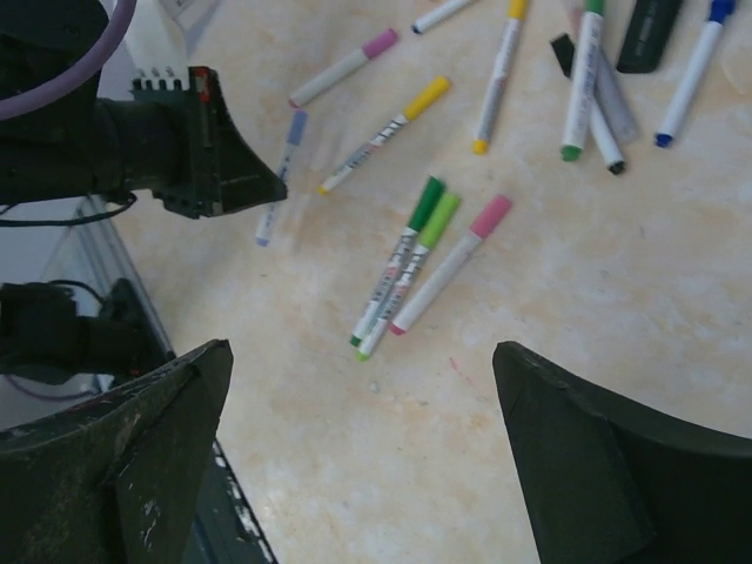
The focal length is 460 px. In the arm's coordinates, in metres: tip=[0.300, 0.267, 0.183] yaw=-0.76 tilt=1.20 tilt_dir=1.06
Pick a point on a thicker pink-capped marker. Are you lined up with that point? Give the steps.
Thicker pink-capped marker: pixel (499, 206)
Spot straight below the gripper: (515, 377)
Gap right in the image ≈ 0.001 m
Gap up in the image ≈ 0.112 m
Image right, in the arm's axes = (cos(yaw), sin(yaw)) = (cos(-0.76), sin(-0.76)) = (0.725, -0.689)
Image up, in the arm's axes = (-sin(yaw), cos(yaw)) = (0.689, 0.725)
Move = gap right · image right + gap up · image up = 0.001 · (0.725, -0.689) + 0.112 · (0.689, 0.725) = (0.078, 0.081) m
New position = tip + move = (0.300, 0.267) + (0.078, 0.081) = (0.378, 0.348) m
Distance to move = √(0.078² + 0.081²) = 0.112 m
Lined up (within 0.02 m)? 0.112 ≥ 0.02, so no
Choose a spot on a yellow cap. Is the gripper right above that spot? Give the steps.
Yellow cap: pixel (440, 85)
Spot straight below the gripper: (515, 377)
Gap right in the image ≈ -0.038 m
Gap up in the image ≈ 0.223 m
Image right, in the arm's axes = (cos(yaw), sin(yaw)) = (cos(-0.76), sin(-0.76)) = (0.725, -0.689)
Image up, in the arm's axes = (-sin(yaw), cos(yaw)) = (0.689, 0.725)
Move = gap right · image right + gap up · image up = -0.038 · (0.725, -0.689) + 0.223 · (0.689, 0.725) = (0.126, 0.188) m
New position = tip + move = (0.300, 0.267) + (0.126, 0.188) = (0.426, 0.455) m
Distance to move = √(0.126² + 0.188²) = 0.226 m
Lined up (within 0.02 m)? 0.226 ≥ 0.02, so no
